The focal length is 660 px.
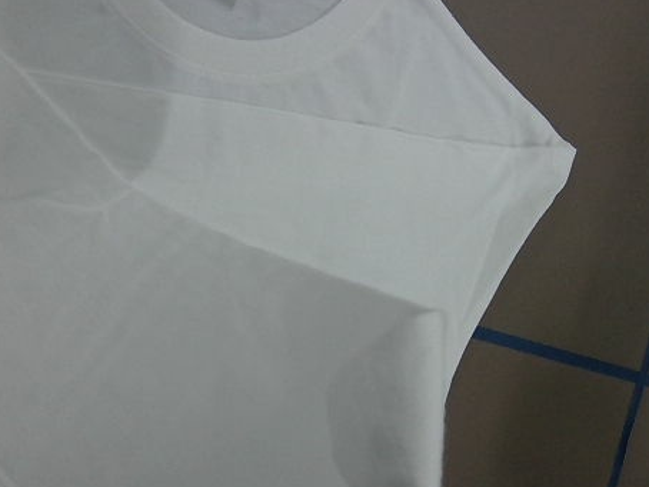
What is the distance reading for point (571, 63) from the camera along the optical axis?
48.5 centimetres

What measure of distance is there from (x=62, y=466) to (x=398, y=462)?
274mm

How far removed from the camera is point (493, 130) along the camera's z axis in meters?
0.46

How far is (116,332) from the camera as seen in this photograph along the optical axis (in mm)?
376

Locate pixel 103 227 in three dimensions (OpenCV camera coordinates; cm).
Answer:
(-12.0, -0.9, 37.1)

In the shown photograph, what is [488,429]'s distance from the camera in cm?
48.5

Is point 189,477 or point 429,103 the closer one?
point 189,477

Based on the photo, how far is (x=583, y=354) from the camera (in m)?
0.51

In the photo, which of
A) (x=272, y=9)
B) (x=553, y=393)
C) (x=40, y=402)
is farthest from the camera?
(x=553, y=393)

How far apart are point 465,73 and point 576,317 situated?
21.0 cm

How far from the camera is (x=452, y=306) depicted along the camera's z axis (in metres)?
0.46

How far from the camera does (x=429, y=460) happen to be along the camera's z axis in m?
0.16

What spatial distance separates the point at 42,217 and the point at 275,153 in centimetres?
13.2

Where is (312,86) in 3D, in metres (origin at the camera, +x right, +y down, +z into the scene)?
(-0.007, -0.097, 0.410)

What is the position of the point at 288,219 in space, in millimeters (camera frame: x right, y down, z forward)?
(-22, -15, 410)

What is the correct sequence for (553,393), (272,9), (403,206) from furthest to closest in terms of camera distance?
(553,393) → (403,206) → (272,9)

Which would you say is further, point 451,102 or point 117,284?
point 451,102

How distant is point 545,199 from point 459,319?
0.347 feet

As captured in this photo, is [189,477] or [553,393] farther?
[553,393]

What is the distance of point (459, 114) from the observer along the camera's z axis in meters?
0.45

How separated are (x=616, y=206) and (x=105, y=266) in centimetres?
38.1

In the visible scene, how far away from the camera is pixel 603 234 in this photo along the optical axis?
51.2cm
